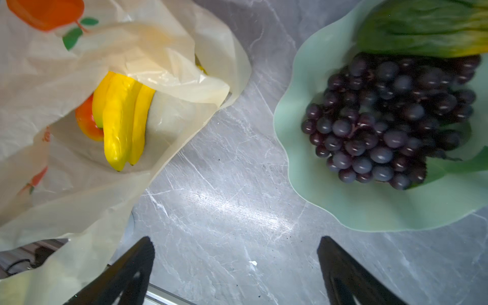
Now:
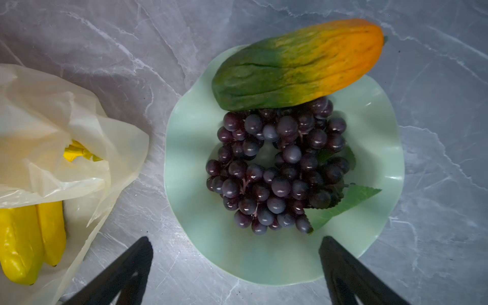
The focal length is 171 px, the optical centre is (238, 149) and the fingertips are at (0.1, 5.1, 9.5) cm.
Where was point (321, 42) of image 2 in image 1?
out of view
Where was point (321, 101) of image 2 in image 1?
[475, 61]
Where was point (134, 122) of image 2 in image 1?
[245, 51]
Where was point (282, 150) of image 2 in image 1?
[398, 108]
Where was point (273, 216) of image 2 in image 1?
[371, 166]
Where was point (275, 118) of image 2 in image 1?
[413, 70]
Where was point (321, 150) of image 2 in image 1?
[441, 117]
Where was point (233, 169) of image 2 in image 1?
[346, 113]
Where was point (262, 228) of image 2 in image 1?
[351, 176]
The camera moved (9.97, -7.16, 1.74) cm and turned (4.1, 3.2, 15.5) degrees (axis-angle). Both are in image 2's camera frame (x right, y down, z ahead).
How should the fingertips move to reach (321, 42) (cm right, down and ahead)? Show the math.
Match in image 1: out of view, so can't triangulate
Depth by eye ≈ 10.9 cm
Right of the camera ≈ 5.3 cm
Down from the camera ≈ -6.3 cm
Offset = (right, down, depth) − fingertips = (5.3, -6.3, 10.9) − (0.1, 5.1, 9.5) = (5.2, -11.4, 1.4) cm
Would the fingertips close on that exact spot? no
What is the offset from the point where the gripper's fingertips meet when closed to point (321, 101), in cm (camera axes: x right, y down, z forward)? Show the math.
Match in image 1: (475, 61)
Lens distortion: small
Without the rotation = (475, 61) rotated by (-4.1, -3.2, -15.5) degrees = (414, 29)
Shift in x = 414 − 321 = 93 px
Pixels from centre = 414 − 238 = 176 px
Depth = (focal length × move right − pixels from centre × move ahead) / shift = (171 × 9.97 − 176 × 1.74) / 93 = (1704.87 − 306.24) / 93 = 1398.63 / 93 = 15.0 cm
Right of the camera ≈ 7.2 cm
Down from the camera ≈ -3.9 cm
Offset = (right, down, depth) − fingertips = (7.2, -3.9, 15.0) − (0.1, 5.1, 9.5) = (7.1, -9.0, 5.5) cm
Would the fingertips close on that exact spot? no
